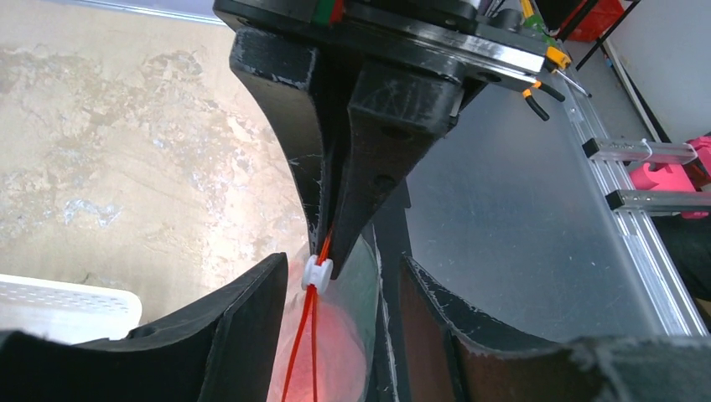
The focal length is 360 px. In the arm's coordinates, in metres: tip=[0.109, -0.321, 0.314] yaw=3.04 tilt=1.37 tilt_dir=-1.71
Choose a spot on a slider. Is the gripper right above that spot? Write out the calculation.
Slider: pixel (316, 272)
Where the gripper would land: (342, 262)
Gap right in the picture ≈ -0.009 m
Gap up in the picture ≈ -0.001 m
Picture right, in the arm's axes = (cos(yaw), sin(yaw)) = (cos(3.04), sin(3.04)) = (-0.995, 0.101)
Picture up, in the arm's axes = (-sin(yaw), cos(yaw)) = (-0.101, -0.995)
Move = gap right * picture right + gap up * picture up = -0.009 * (-0.995, 0.101) + (-0.001) * (-0.101, -0.995) = (0.009, 0.000) m
Goal = tip + move = (0.109, -0.321) + (0.009, 0.000) = (0.118, -0.321) m
Length of the move = sqrt(0.009^2 + 0.000^2) = 0.009 m
Lined up (within 0.02 m)? 0.009 < 0.02, so yes
